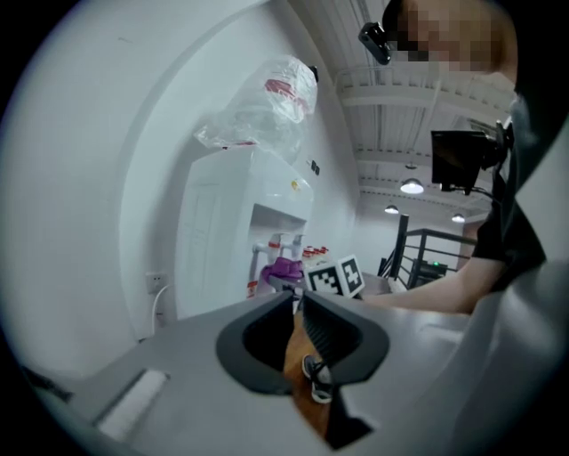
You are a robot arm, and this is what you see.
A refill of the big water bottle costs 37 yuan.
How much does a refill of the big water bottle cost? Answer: 37 yuan
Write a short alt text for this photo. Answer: A fisheye view from a gripper shows a white water dispenser against a wall while a person reaches in from the right.
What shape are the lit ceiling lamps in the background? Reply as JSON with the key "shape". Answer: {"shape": "dome"}
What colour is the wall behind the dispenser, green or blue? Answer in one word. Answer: White
Which lies at a shorter distance from the camera: the point at 326,205 or the dispenser @ 221,222? Reply in plain English. Answer: The nearer one is the dispenser @ 221,222.
